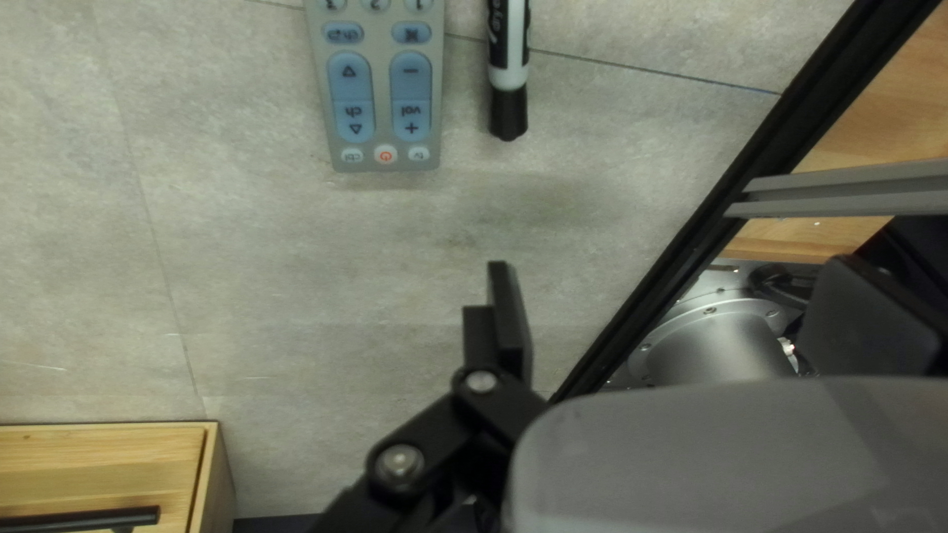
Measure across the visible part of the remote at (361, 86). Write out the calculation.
Physical size ≈ 4.6 cm
Endpoints: (319, 86), (441, 86)
Apparent size = 441 − 319 = 122 px
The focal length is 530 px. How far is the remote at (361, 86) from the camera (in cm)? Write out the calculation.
Depth = focal length × physical size ÷ apparent size = 530 × 4.6 ÷ 122 = 20.0 cm
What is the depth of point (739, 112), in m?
0.259
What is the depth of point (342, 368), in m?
0.398
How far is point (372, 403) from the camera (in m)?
0.448
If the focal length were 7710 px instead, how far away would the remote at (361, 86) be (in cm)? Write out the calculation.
Depth = focal length × physical size ÷ apparent size = 7710 × 4.6 ÷ 122 = 290.7 cm
